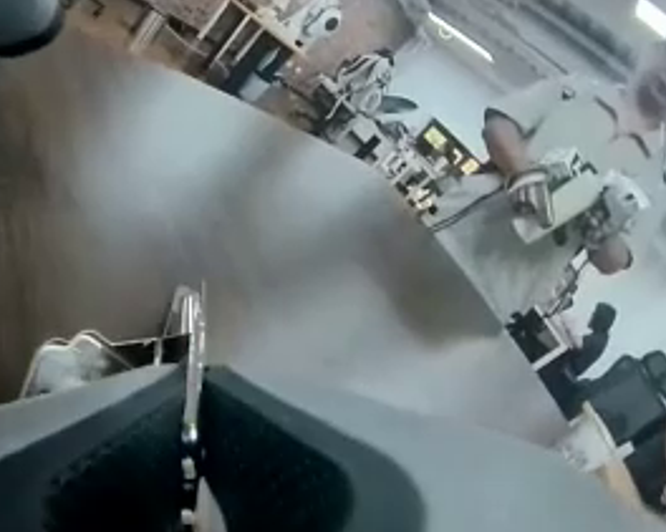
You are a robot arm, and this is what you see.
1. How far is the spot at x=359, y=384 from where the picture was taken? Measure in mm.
297 millimetres
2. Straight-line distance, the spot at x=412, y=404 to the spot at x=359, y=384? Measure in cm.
7.3 centimetres
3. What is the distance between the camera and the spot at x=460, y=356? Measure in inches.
20.7 inches
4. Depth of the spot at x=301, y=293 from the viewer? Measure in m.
0.311 metres
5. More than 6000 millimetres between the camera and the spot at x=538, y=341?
no
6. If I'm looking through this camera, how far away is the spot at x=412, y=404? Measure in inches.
13.5 inches
